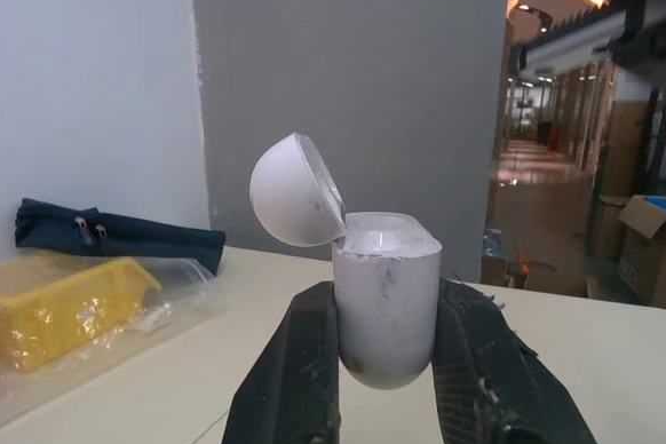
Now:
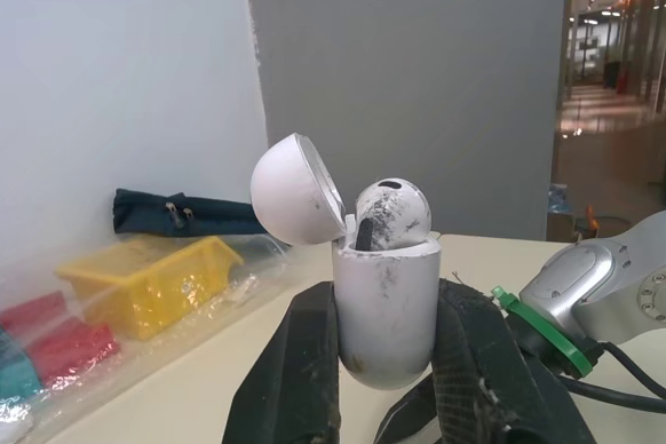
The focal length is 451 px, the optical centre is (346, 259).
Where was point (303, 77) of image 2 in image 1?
[246, 101]
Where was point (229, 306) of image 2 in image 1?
[133, 335]
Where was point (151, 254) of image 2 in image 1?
[50, 273]
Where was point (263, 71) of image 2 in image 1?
[205, 91]
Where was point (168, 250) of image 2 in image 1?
[72, 269]
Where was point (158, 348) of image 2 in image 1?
[40, 382]
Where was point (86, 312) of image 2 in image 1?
out of view
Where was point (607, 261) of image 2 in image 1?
moved
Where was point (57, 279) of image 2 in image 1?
out of view
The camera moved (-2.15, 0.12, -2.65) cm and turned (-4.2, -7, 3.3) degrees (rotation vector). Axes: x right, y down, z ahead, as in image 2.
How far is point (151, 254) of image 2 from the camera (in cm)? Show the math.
In image 1: (50, 273)
Lens distortion: small
Corrected for the turn = (50, 273) rotated by (4.2, 7, -3.3) degrees = (124, 254)
Parallax in x = 124 - 151 = -27 px
Pixels from centre = 124 - 346 = -222 px
Depth = (focal length * move right - pixels from centre * move ahead) / parallax = (451 * (-2.15) - (-222) * (-2.65)) / (-27) = (-969.65 - 588.3) / (-27) = -1557.95 / (-27) = 57.7 cm
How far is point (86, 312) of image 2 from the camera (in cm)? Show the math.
In image 1: out of view, so can't triangulate
Depth by eye ~ 46.2 cm
